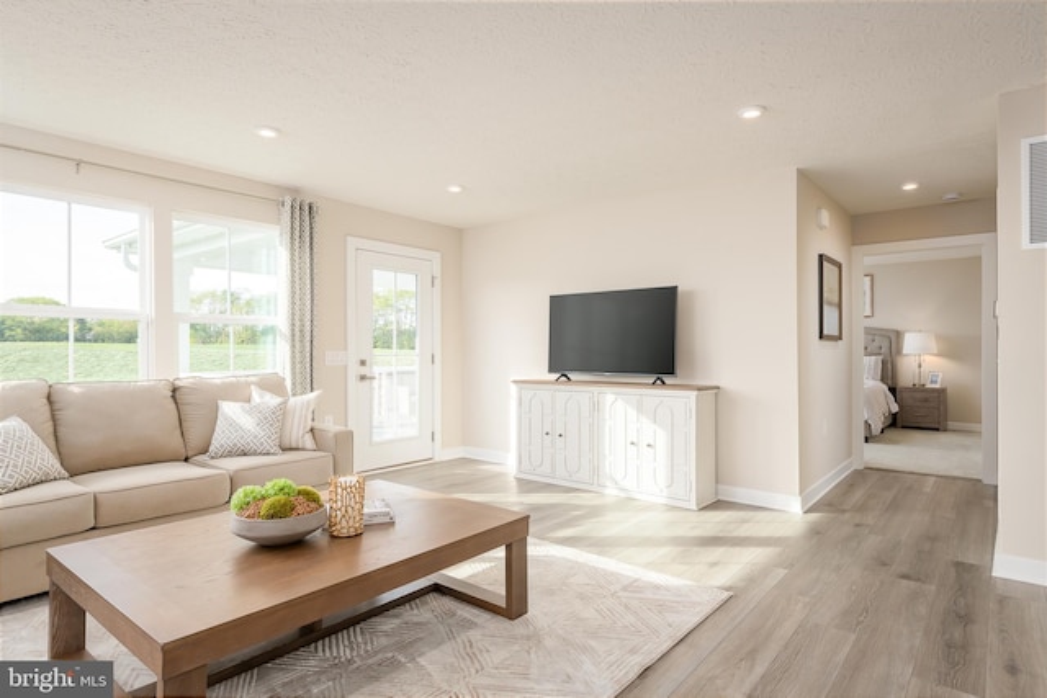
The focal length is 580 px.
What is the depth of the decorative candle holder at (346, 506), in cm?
215.6
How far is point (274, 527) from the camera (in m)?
1.963
